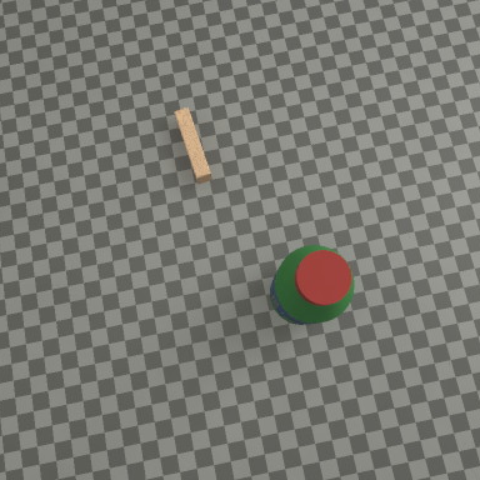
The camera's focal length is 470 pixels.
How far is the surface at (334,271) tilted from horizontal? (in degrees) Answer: 0
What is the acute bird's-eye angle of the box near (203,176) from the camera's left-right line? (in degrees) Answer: 71
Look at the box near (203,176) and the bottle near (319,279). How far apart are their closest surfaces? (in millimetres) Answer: 92
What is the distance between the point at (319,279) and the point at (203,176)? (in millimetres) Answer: 151
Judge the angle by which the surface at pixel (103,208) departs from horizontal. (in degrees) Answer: 0
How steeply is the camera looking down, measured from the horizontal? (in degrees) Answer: 79
